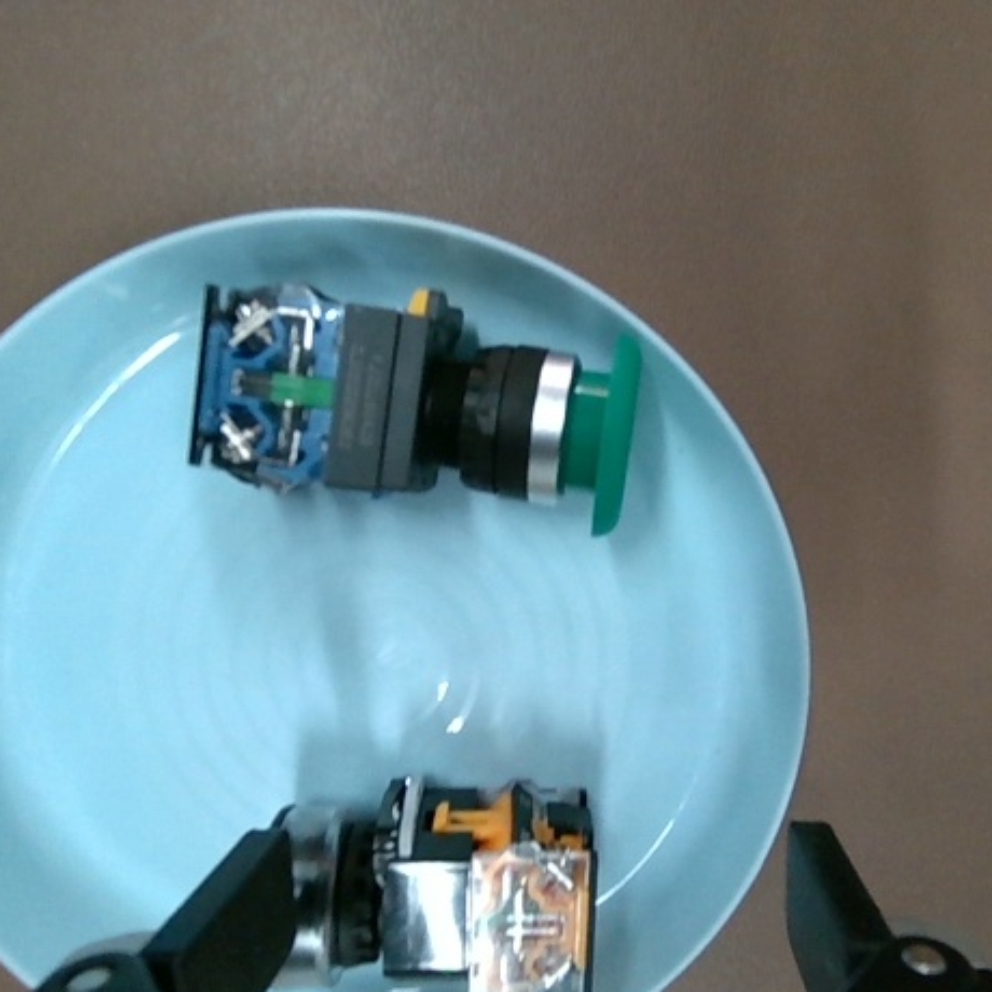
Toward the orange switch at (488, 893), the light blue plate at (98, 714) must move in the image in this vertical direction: down.
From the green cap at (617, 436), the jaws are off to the left as seen in the photo.
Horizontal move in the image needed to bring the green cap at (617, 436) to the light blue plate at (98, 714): left.
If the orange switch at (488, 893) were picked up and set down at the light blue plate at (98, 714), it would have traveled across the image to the left.
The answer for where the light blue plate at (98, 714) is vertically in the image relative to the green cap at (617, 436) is down.
